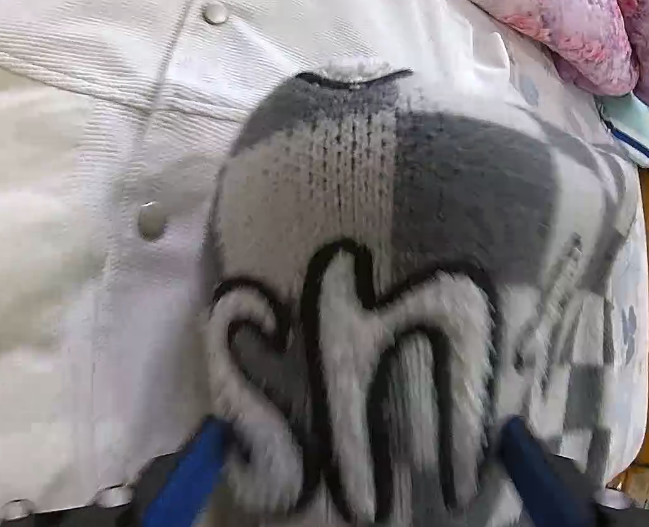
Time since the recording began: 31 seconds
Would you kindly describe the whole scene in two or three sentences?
A fuzzy grey and white checkered knit garment with black-outlined lettering lies in the middle of the view, next to a white garment with round metal snap buttons. Two blue-tipped gripper fingers reach in from the bottom edge. A pink floral fabric item is visible in the upper right corner, and the pale surface underneath has a faint bluish pattern.

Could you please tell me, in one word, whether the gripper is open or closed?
Open

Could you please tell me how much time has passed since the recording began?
31 seconds

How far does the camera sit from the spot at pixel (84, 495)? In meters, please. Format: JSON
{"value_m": 0.113}

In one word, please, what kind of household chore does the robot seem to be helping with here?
Laundry

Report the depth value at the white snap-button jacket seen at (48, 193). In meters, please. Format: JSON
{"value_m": 0.125}

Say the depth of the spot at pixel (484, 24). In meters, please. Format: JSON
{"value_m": 0.395}

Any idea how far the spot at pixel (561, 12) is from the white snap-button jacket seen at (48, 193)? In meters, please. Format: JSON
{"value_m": 0.621}

